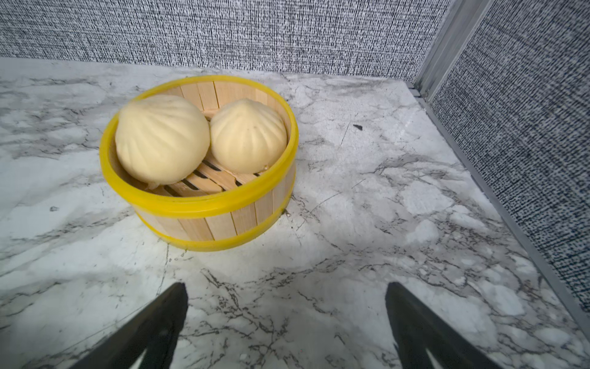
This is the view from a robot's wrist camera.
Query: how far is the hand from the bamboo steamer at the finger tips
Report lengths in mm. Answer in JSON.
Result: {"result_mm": 76}
